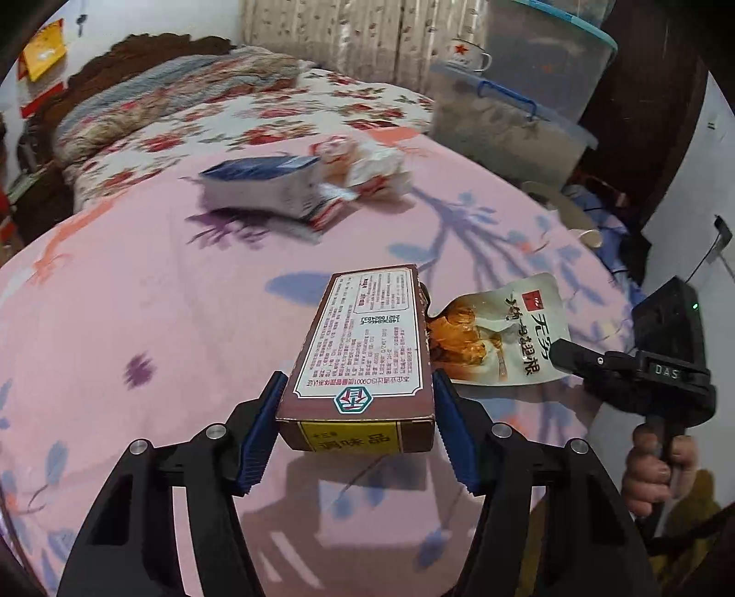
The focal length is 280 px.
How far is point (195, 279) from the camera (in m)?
0.205
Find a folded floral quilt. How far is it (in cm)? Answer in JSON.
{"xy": [184, 106], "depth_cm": 87.5}
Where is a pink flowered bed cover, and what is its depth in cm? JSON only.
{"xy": [138, 322], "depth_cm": 17.2}
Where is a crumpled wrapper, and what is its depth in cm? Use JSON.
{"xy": [368, 168], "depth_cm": 26.6}
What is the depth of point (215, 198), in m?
0.251
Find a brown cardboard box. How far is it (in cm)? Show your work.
Position in the image: (368, 340)
Endpoints: (295, 364), (430, 357)
Size in the image = √((430 − 295)² + (364 − 357)²) = 135 px
Actual size ≈ 5.1 cm
Depth = focal length × actual size / size in the image = 280 × 5.1 / 135 = 10.6 cm
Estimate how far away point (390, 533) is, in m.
0.120
